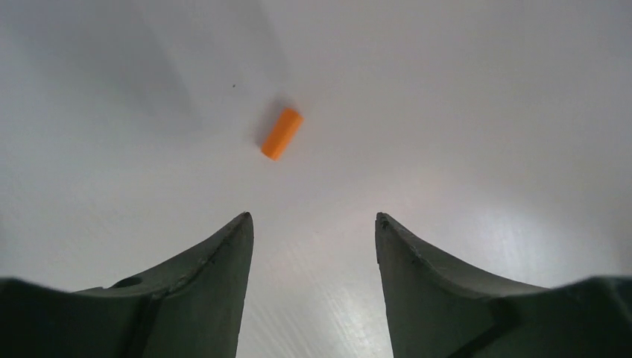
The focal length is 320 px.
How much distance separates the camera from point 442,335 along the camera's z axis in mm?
66

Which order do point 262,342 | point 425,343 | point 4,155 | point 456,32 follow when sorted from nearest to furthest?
point 425,343
point 4,155
point 456,32
point 262,342

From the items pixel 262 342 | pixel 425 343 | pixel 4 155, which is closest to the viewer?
pixel 425 343

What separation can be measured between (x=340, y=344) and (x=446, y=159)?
0.17 metres

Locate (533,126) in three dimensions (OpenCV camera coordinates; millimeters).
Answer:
(166, -41, 244)

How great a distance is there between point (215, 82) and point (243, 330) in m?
0.17

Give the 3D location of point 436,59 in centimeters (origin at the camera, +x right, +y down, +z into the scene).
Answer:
(7.7, -7.8, 20.6)

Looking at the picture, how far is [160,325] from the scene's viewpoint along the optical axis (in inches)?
2.30

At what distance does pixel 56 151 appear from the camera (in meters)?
0.16

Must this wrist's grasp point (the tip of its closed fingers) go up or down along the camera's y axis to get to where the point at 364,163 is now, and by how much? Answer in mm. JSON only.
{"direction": "up", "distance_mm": 29}

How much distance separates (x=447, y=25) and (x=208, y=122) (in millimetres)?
159

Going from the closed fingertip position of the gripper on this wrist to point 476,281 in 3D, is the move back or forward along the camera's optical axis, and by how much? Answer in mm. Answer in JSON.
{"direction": "back", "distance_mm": 79}

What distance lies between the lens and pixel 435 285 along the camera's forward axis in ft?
0.23

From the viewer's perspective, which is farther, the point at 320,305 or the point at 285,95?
the point at 320,305

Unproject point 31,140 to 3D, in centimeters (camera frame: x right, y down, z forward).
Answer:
(-14.4, -2.0, 16.0)

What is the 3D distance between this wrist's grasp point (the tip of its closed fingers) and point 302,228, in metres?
0.07

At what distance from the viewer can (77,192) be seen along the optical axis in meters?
0.17

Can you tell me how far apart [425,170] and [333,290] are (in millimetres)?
112

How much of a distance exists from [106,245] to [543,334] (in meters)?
0.21

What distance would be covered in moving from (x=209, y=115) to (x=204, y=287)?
0.12 m

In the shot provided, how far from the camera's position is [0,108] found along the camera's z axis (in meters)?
0.15

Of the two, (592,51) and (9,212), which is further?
(592,51)

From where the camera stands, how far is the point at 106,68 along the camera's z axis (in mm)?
159

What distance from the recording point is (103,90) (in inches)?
6.36

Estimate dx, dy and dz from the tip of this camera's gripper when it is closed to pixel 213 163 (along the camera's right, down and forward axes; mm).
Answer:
(-59, -27, 38)

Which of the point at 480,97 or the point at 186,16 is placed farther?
the point at 480,97

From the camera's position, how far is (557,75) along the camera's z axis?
0.774 ft
